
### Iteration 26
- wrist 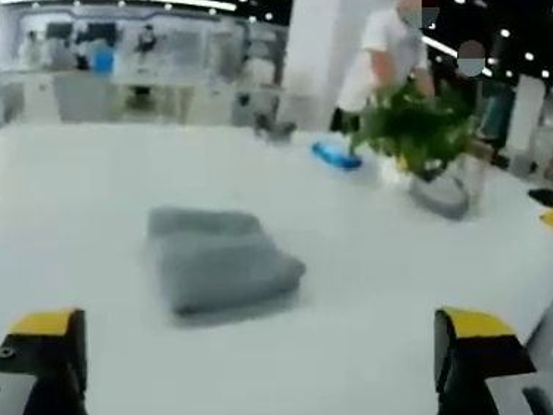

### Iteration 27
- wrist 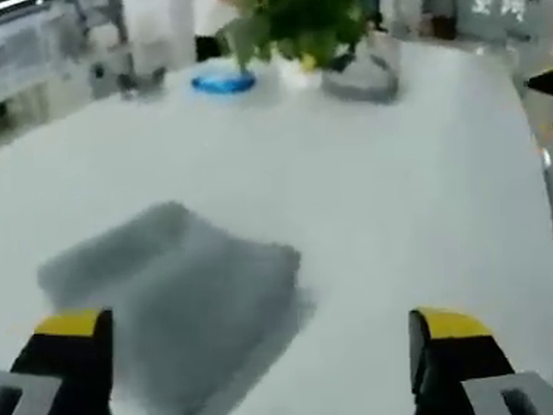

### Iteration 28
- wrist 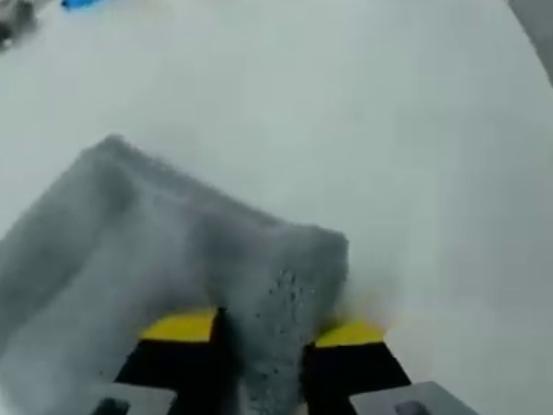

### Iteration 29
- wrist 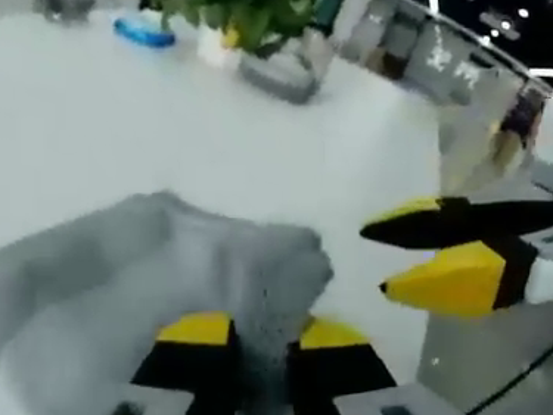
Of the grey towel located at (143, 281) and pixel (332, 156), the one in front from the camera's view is the grey towel located at (143, 281).
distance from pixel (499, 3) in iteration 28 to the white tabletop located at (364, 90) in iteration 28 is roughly 28.1 centimeters
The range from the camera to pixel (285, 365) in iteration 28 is 9.4 centimeters.
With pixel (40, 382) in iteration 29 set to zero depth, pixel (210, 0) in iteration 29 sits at 43.3 centimeters.
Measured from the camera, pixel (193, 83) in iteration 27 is 82.3 centimeters away.
